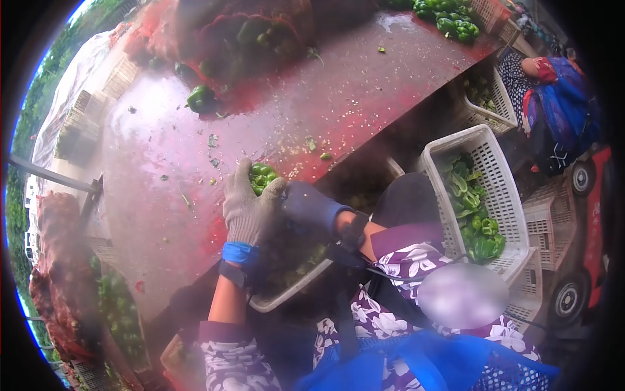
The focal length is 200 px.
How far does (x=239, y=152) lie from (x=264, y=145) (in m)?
0.062

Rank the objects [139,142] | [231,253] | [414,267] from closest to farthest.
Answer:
[414,267], [231,253], [139,142]

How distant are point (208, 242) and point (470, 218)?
85.3 centimetres

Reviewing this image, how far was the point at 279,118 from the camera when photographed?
44.4cm

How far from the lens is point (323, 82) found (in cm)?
45.1

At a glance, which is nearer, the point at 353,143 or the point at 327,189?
the point at 353,143

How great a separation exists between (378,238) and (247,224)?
0.655 ft

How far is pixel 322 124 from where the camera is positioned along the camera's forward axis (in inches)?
16.79

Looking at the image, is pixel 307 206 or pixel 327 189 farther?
pixel 327 189

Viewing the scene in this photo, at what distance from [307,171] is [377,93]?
10.74 inches

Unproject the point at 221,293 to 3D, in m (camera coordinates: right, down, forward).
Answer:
(-0.140, 0.136, 0.271)

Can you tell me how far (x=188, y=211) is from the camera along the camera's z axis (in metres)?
0.426

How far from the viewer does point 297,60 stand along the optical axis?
0.472 m

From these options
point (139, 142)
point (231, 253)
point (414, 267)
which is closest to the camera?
point (414, 267)

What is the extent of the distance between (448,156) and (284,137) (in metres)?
0.556

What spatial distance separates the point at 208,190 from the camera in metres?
0.434

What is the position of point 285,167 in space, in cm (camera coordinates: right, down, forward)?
(-5.4, -8.2, 42.2)

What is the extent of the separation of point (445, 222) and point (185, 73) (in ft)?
3.509

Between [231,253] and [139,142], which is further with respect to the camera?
[139,142]

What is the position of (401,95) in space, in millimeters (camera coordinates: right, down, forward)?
(230, -281, 418)

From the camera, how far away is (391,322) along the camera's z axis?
0.315 metres

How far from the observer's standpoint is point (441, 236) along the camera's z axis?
271 mm

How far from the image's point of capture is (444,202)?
43.8cm
